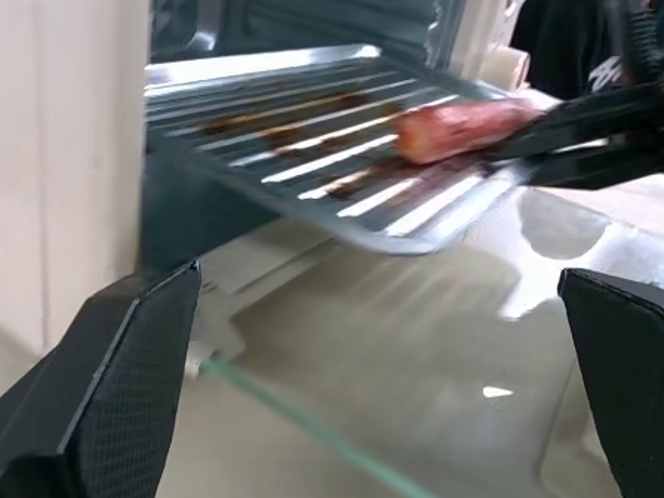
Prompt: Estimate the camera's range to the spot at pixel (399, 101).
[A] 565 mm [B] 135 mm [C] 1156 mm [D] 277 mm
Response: D

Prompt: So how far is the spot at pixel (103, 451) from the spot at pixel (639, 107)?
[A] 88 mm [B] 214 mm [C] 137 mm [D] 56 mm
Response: B

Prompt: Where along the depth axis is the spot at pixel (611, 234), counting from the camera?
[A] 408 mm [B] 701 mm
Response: A

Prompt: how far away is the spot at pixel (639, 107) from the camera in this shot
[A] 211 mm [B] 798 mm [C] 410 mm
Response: A

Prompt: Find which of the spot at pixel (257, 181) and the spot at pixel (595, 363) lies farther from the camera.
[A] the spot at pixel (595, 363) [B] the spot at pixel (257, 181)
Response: B

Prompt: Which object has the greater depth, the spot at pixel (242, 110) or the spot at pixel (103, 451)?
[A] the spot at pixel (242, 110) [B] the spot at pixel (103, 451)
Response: A

